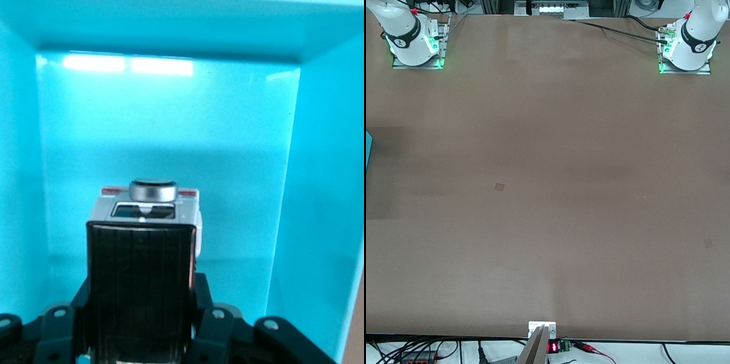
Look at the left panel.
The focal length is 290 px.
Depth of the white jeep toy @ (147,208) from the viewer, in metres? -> Approximately 0.13 metres
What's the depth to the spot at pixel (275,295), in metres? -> Approximately 0.29 metres
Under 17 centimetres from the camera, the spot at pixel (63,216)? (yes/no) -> No
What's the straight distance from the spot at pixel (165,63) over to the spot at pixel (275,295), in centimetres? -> Approximately 24 centimetres
